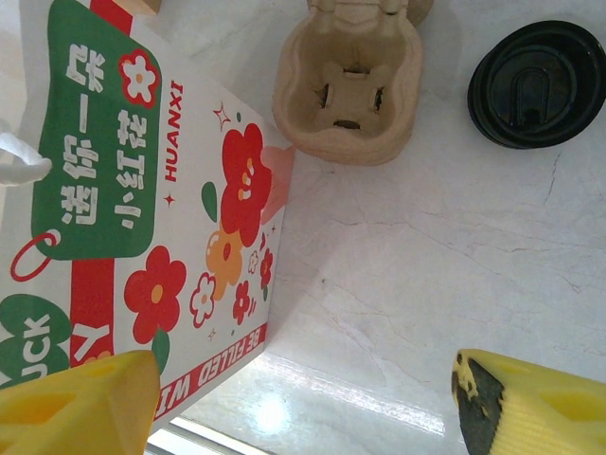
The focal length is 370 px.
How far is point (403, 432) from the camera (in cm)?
32.9
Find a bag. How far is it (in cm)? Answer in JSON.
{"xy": [142, 218], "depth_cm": 17.2}
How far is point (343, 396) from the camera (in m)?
0.345
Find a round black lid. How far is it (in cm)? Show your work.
Position in the image: (537, 83)
Edges: (536, 23), (536, 148)
Span in the image = 148 - 23 = 125 px
Real span: about 9.0 cm
Distance = focal length * real span / span in the image = 370 * 9.0 / 125 = 26.6 cm
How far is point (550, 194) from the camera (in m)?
0.309
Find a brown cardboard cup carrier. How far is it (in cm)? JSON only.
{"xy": [348, 81], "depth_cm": 31.2}
